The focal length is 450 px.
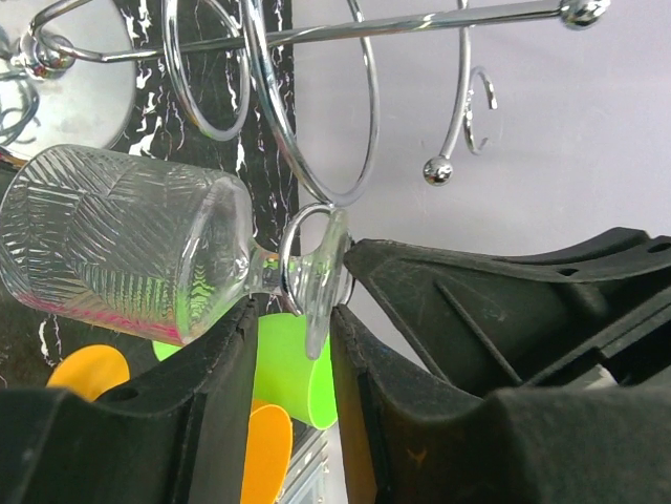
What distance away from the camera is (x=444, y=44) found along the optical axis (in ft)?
1.576

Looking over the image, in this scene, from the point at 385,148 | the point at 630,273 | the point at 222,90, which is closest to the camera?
the point at 630,273

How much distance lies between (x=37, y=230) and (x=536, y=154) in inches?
17.53

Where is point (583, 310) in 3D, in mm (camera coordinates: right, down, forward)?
(90, 21, 172)

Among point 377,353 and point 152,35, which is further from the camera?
point 152,35

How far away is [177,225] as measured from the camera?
0.160m

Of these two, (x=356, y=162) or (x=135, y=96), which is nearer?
(x=135, y=96)

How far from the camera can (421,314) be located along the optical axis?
183 millimetres

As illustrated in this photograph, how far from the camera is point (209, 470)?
0.222 ft

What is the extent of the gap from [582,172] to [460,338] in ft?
1.142

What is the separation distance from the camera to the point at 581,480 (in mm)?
31

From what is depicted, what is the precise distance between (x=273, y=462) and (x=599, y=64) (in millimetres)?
434

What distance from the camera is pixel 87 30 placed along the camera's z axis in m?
0.283

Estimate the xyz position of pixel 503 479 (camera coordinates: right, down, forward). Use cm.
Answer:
(1.2, 1.7, 3.4)

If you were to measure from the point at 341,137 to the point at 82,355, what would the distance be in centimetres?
37.5

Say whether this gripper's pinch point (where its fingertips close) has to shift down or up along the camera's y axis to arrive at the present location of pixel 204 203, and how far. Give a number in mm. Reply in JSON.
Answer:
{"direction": "up", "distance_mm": 37}

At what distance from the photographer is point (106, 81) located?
0.991 feet

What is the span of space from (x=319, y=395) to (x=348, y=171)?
311 millimetres

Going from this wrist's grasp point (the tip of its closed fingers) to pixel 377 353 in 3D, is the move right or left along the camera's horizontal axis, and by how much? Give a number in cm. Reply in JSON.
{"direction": "right", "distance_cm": 2.4}

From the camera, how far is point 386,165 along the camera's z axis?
54.4cm

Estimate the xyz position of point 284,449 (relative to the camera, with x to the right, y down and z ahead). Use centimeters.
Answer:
(-3.4, 13.2, 29.9)

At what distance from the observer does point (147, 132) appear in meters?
0.363

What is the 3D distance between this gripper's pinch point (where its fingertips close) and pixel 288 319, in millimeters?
213

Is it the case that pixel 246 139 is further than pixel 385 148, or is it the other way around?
pixel 385 148

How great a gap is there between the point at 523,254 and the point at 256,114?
324 mm

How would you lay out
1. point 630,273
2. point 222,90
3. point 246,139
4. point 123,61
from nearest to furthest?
point 630,273 < point 123,61 < point 222,90 < point 246,139

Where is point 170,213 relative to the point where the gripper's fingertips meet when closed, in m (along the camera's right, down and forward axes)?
(-0.046, -0.033, 0.013)
